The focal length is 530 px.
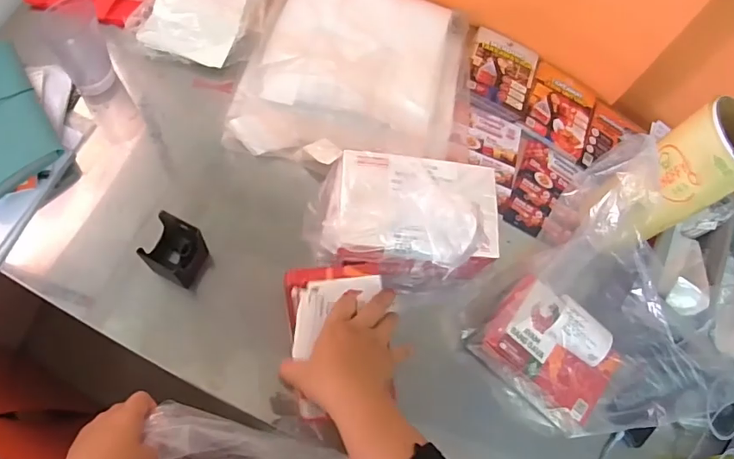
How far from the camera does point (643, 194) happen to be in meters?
0.41

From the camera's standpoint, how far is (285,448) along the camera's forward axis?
20.46 inches

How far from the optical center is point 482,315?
658 mm

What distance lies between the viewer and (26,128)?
61.0 cm

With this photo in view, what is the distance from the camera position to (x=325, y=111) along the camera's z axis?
0.73 metres

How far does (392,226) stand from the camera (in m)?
0.56

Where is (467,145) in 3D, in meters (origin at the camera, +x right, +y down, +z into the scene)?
(0.144, -0.121, 0.739)

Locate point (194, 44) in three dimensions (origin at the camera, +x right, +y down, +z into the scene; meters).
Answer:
(-0.213, -0.249, 0.637)

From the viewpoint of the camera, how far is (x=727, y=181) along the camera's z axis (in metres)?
0.49

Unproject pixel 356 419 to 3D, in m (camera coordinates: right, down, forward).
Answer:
(-0.007, 0.172, 0.460)

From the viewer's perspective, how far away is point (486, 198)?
595mm

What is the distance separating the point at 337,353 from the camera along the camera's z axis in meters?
0.51
